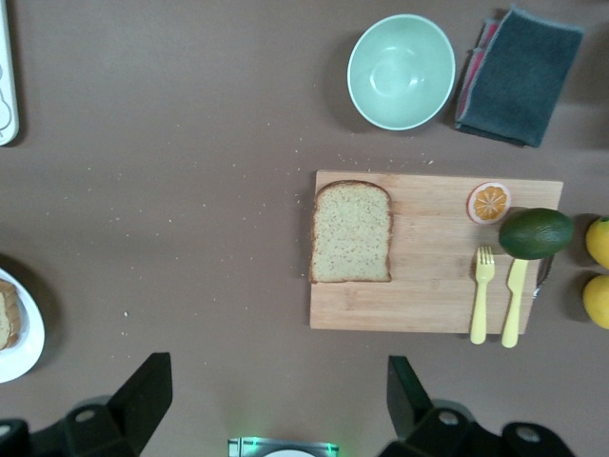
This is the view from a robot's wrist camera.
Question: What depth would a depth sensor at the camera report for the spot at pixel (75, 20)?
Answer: 44.1 cm.

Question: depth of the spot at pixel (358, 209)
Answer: 48.2 cm.

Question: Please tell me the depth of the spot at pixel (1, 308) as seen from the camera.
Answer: 50.6 cm.

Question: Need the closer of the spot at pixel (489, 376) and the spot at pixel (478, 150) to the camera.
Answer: The spot at pixel (478, 150).

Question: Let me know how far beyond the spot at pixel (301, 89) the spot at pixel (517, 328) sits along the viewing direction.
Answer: 8.2 cm.

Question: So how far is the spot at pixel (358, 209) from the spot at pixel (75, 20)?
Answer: 41.6 cm.

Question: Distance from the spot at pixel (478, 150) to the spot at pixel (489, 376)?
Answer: 36.7 cm.

